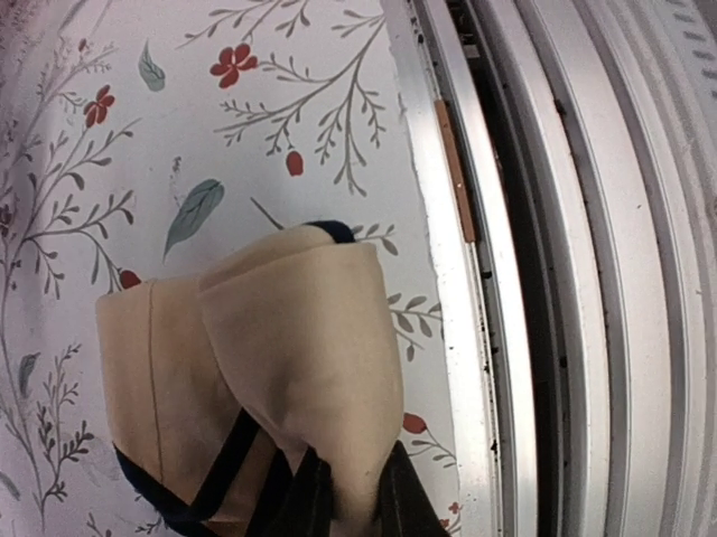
i need the depth for the point at (387, 346) Answer: Approximately 86mm.
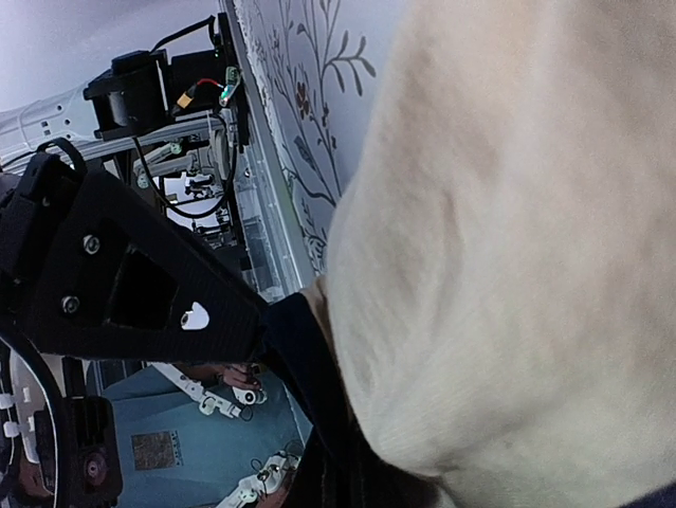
i need the depth for the point at (245, 306) Answer: Approximately 101mm.
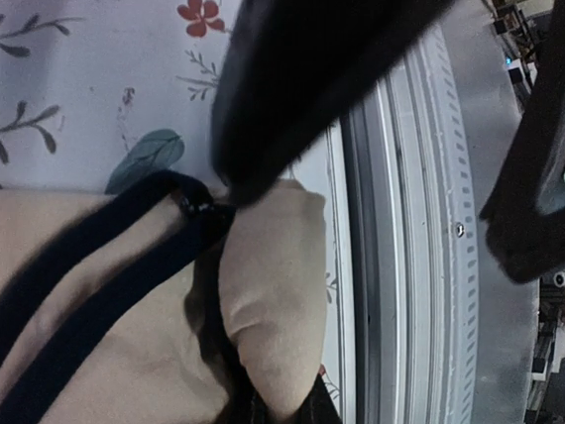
i need the depth for the point at (167, 213) Answer: Approximately 84mm.
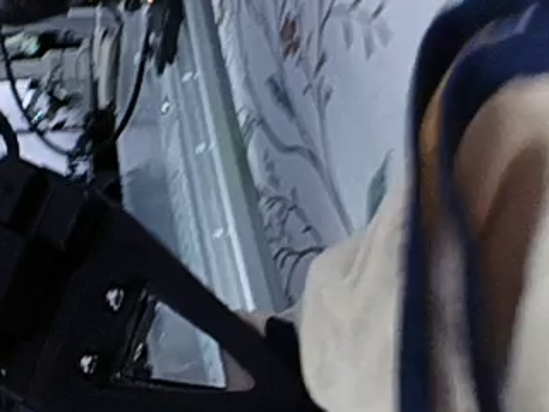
i need the depth for the point at (78, 69) Answer: Approximately 1325mm.
